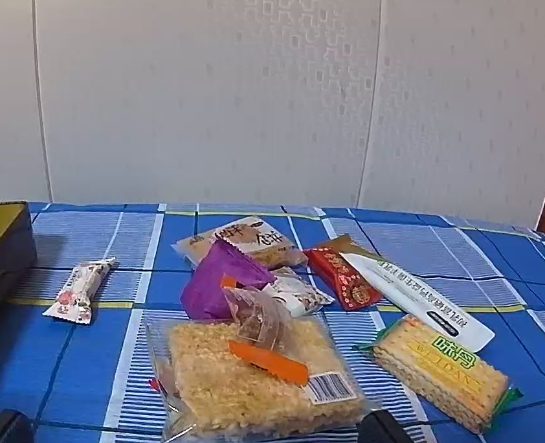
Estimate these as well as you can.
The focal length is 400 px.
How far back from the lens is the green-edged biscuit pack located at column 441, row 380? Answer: 205 mm
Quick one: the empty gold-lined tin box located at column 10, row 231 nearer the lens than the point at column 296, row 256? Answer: Yes
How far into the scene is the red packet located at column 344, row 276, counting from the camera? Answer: 302 mm
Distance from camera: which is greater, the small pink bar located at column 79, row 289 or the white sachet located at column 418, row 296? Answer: The white sachet
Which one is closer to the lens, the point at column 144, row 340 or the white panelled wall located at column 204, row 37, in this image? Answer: The point at column 144, row 340
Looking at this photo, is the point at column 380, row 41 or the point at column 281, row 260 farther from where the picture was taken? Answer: The point at column 380, row 41
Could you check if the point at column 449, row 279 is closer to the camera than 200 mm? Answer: No
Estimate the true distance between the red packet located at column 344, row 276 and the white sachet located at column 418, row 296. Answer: 64 mm
